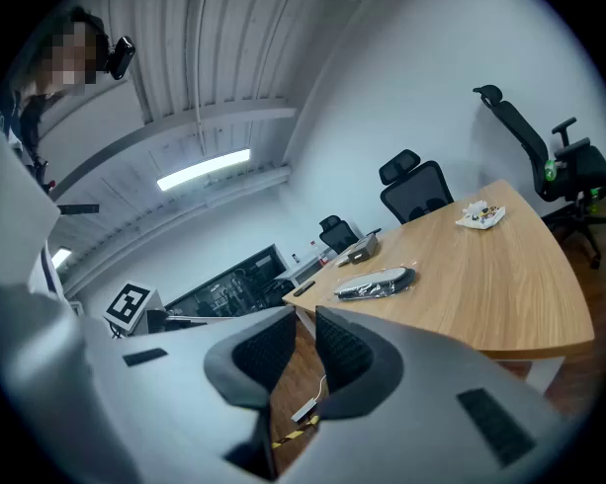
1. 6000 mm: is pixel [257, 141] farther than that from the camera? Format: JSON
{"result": false}
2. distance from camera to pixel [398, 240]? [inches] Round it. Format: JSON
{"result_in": 27}
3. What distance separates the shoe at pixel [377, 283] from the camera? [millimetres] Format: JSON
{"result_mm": 413}
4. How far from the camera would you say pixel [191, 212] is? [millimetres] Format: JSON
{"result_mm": 2321}
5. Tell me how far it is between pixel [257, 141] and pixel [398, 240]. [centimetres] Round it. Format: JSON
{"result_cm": 275}
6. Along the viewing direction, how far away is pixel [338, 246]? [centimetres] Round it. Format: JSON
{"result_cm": 207}
